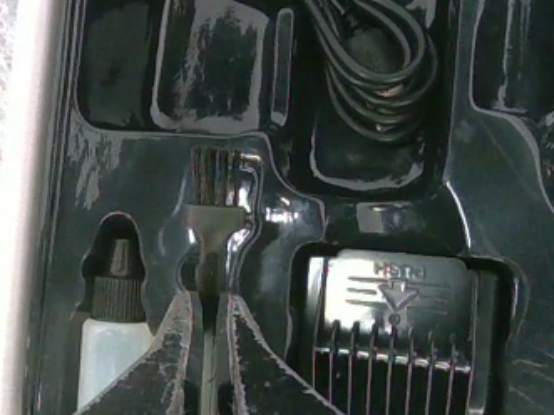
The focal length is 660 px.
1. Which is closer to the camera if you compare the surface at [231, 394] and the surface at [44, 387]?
The surface at [231, 394]
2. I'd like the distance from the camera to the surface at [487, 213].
6.4 in
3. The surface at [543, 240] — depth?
6.3 in
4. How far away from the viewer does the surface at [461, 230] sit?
6.5 in
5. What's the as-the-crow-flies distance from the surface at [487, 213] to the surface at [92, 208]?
4.1 in
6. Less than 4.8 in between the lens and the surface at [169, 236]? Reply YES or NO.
NO
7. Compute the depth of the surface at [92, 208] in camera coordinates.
7.0 in
